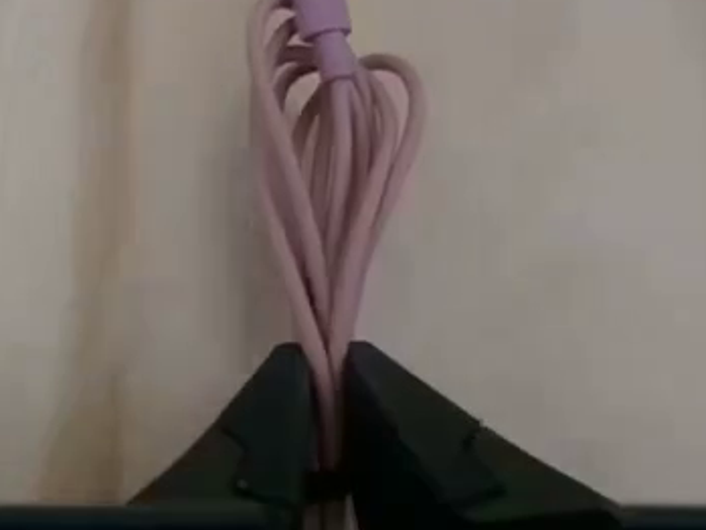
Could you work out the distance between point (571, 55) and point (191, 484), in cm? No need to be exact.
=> My estimate is 14 centimeters.
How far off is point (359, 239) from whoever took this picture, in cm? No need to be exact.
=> It's about 11 centimeters away.
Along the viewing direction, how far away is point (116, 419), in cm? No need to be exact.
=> Estimated at 11 centimeters.
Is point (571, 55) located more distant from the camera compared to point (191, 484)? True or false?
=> true
